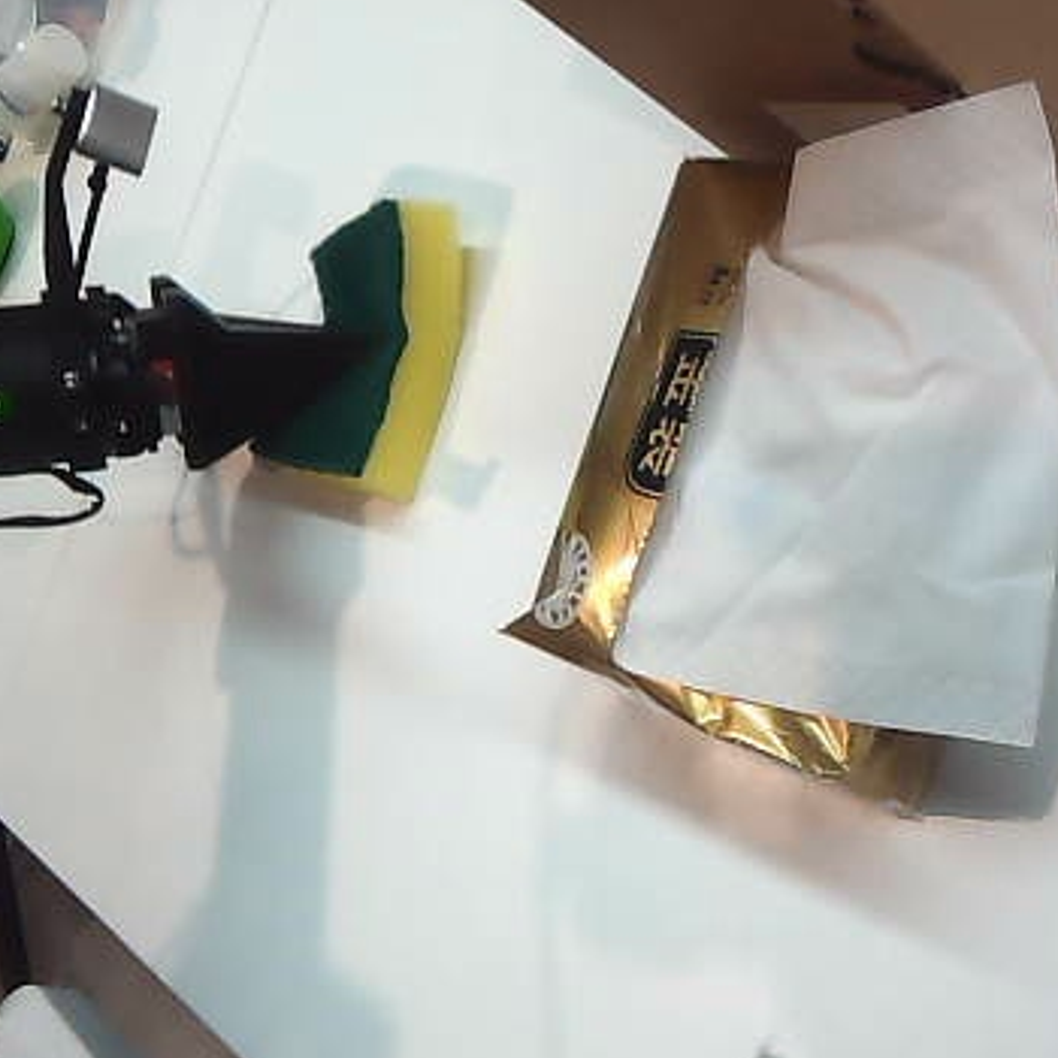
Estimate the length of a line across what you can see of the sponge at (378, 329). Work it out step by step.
True size ≈ 11.0 cm
Edges: (333, 480), (417, 202)
Size in the image = √((417 − 333)² + (480 − 202)²) = 290 px
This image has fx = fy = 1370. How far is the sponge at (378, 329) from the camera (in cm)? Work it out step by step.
Distance from the camera = focal length × true size ÷ size in the image = 1370 × 11.0 ÷ 290 = 52.0 cm
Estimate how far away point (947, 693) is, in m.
0.278
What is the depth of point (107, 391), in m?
0.459
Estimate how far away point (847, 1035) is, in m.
0.315
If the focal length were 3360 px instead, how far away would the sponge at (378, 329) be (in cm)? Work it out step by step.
Distance from the camera = focal length × true size ÷ size in the image = 3360 × 11.0 ÷ 290 = 127.4 cm
